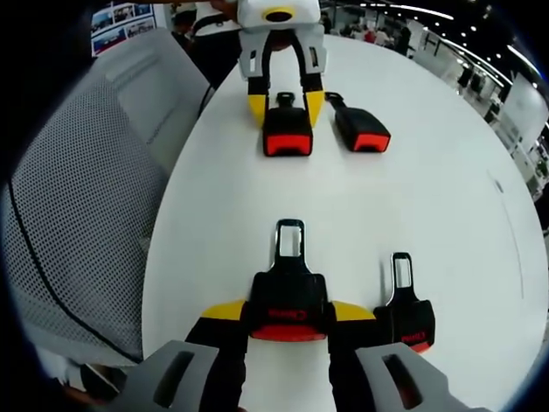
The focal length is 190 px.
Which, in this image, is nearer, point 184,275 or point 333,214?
point 184,275

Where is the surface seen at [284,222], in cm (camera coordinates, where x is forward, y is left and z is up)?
(15.7, -0.9, -1.4)

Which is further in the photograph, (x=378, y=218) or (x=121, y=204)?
(x=121, y=204)

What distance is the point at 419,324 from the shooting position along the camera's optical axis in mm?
80

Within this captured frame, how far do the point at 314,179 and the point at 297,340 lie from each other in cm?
14.4

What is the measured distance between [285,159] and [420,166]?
0.611ft

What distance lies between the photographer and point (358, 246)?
0.14 metres

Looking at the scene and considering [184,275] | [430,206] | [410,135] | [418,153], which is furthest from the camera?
[410,135]

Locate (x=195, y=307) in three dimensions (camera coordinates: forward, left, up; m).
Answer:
(0.125, 0.065, -0.081)

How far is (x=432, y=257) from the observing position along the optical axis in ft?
0.43

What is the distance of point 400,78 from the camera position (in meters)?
0.40

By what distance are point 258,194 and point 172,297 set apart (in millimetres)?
124

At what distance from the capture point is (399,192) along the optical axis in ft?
0.56

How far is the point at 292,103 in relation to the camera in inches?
10.03

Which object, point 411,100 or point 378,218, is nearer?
point 378,218

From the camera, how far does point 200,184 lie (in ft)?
0.61

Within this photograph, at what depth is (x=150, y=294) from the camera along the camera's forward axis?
12.8 centimetres

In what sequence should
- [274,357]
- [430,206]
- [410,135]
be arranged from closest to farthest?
[274,357], [430,206], [410,135]

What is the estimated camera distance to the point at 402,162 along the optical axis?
194mm

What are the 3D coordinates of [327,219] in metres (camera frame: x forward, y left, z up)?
(0.159, -0.047, -0.011)

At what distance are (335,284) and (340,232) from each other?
4.6cm

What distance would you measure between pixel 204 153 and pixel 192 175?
0.112 feet

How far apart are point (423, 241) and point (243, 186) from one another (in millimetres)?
193
